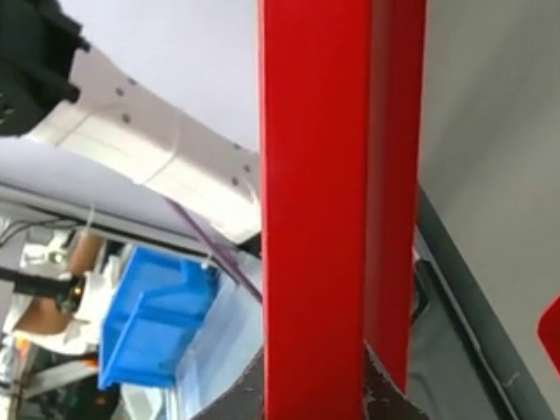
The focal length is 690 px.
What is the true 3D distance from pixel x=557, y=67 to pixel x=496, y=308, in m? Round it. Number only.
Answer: 0.19
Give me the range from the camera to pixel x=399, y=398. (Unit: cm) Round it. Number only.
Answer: 10
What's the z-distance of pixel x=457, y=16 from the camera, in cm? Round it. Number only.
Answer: 67
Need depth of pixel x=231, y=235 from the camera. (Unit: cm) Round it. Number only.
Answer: 58
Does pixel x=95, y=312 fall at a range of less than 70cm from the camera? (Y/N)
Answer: N
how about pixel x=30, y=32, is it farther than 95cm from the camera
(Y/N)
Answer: N
